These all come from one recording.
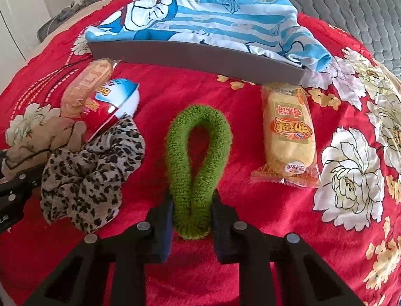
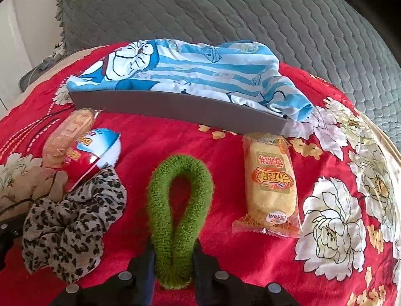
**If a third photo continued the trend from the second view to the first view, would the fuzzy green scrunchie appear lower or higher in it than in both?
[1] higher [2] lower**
1

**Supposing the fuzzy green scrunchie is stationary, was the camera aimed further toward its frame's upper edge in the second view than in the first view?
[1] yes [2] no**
1

